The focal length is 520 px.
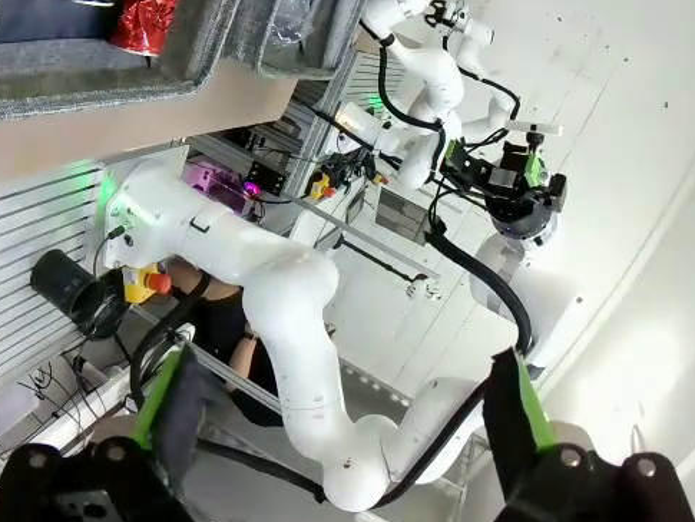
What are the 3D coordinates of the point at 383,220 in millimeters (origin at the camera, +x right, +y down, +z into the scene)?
(219, -246, 3146)

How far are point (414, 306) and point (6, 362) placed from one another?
3283mm

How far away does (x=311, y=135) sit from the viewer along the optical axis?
6.127ft

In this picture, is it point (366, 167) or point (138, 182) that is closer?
point (138, 182)

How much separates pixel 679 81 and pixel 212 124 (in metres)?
3.39

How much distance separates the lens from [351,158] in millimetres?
2115

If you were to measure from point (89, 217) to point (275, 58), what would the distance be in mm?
401

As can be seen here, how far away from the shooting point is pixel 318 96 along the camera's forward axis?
1838 mm

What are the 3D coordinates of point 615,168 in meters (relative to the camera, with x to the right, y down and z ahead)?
(1.841, -0.608, 3.206)

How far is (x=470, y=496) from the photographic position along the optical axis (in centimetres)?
360.5

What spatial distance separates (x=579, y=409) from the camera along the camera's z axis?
3.18 m

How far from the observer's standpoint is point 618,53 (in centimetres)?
293.7

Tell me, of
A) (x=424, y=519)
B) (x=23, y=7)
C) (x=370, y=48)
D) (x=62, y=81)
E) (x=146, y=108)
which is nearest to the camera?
(x=23, y=7)

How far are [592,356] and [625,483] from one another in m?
3.79

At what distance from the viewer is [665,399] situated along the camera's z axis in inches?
91.01

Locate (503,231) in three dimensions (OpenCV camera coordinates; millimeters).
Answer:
(206, -37, 665)

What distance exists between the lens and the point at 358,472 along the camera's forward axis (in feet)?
2.75

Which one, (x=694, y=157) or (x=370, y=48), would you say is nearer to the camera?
(x=370, y=48)

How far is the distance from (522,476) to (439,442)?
2.419 ft

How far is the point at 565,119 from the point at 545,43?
524 millimetres

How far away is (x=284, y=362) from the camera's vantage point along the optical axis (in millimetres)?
803

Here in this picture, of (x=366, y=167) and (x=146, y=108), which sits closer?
(x=146, y=108)

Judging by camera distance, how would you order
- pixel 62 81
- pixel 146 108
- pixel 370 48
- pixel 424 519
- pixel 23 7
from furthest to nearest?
pixel 424 519, pixel 370 48, pixel 146 108, pixel 62 81, pixel 23 7
